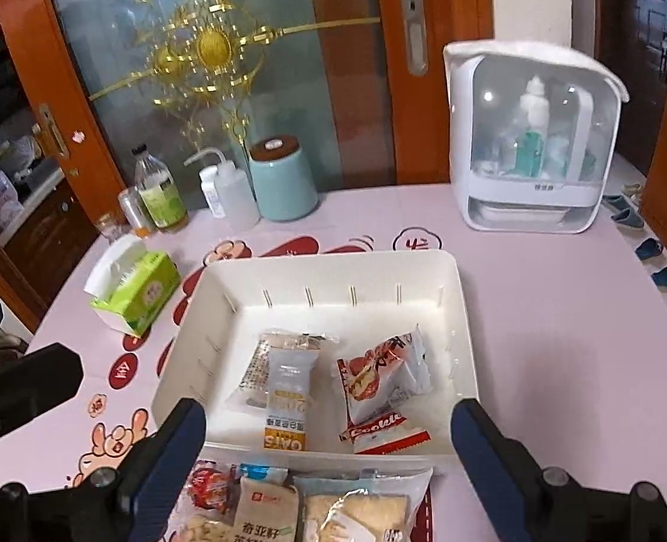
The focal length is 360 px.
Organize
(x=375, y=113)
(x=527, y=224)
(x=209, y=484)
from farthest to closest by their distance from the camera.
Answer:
(x=375, y=113) → (x=527, y=224) → (x=209, y=484)

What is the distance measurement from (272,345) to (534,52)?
52.2 cm

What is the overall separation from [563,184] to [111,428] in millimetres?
735

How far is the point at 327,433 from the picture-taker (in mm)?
357

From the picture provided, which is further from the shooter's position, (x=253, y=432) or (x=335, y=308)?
(x=335, y=308)

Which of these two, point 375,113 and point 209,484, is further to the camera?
point 375,113

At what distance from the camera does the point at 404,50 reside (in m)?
0.532

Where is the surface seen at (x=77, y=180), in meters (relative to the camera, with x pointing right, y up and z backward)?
(-0.635, 0.243, -0.721)

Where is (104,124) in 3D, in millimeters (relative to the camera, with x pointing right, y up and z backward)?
(-492, 331, -624)

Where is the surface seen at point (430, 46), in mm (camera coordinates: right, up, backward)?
(166, 388, -519)

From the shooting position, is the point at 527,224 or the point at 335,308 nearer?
the point at 335,308

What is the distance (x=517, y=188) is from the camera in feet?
1.553

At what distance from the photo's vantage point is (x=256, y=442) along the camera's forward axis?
358mm

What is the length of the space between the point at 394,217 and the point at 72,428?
24.66 inches

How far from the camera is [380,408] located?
34.6 centimetres

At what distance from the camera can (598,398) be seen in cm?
32.5

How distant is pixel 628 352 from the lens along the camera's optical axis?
1.167 feet

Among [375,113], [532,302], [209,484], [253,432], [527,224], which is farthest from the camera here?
[375,113]

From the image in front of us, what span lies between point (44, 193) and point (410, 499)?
1.764 m

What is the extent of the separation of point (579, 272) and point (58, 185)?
1926 mm

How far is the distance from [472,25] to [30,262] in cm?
167.0

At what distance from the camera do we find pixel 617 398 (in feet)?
1.044

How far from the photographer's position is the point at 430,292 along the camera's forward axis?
45.4 centimetres
